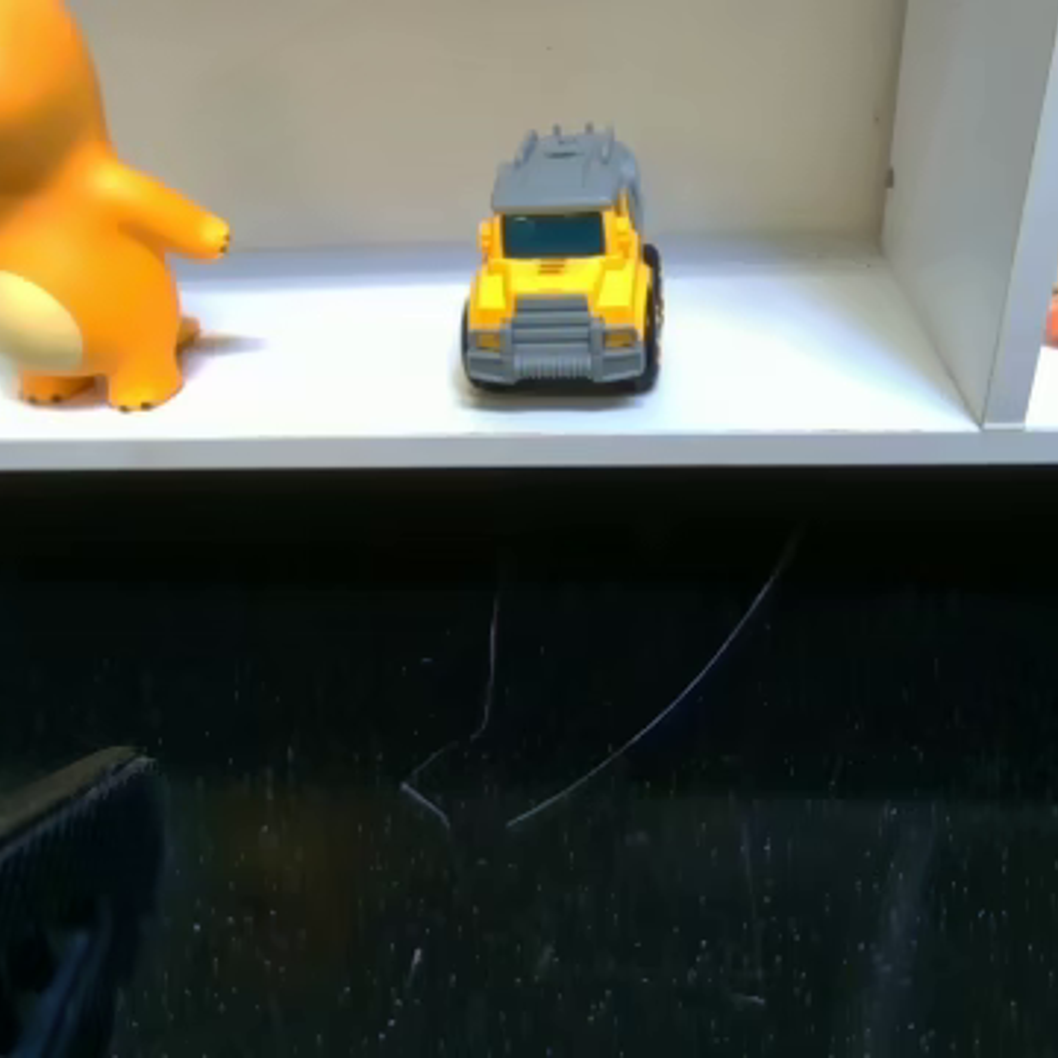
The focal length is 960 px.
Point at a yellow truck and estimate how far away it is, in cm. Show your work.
Position in the image: (565, 310)
Edges: (561, 382), (566, 132)
Apparent size = √((566 − 561)² + (382 − 132)²) = 250 px
Actual size ≈ 8.1 cm
Distance = focal length × actual size ÷ apparent size = 960 × 8.1 ÷ 250 = 31.1 cm
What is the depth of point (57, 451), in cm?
31.9
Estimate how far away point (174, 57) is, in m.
0.437
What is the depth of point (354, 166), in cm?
45.6
